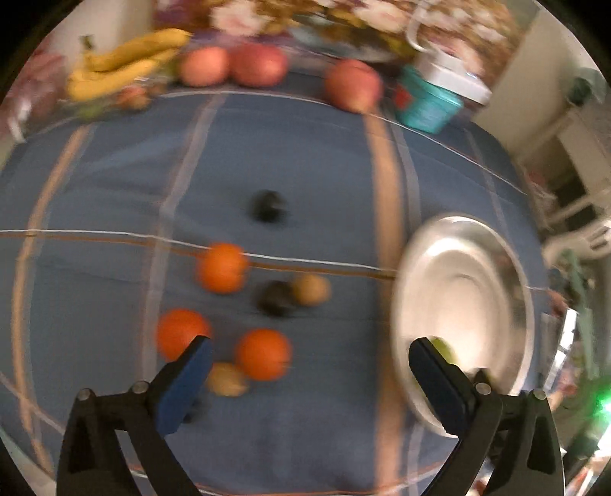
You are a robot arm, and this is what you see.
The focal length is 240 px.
Along the camera's optical axis, how much farther is pixel <473, 188> than pixel <289, 459>?
13.0cm
Tell me how far into the scene pixel <190, 229> sits, measured from the camera.
17.1cm
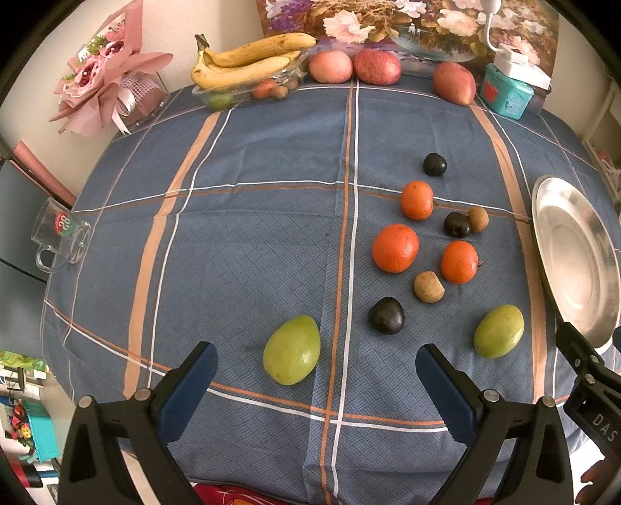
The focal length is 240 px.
Tell me how far into the scene pixel <178, 147> sits, measured from the camera.
29.1cm
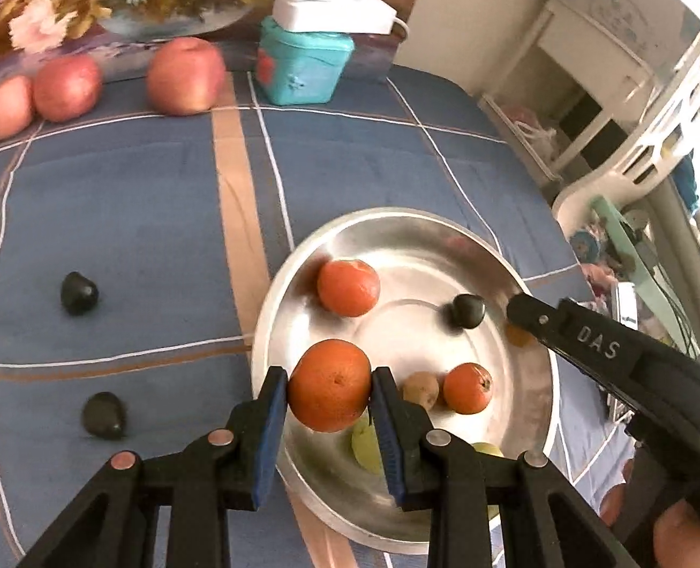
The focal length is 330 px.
Tell me how far into the scene pixel <243, 30> sits, measured from the camera.
26.0cm
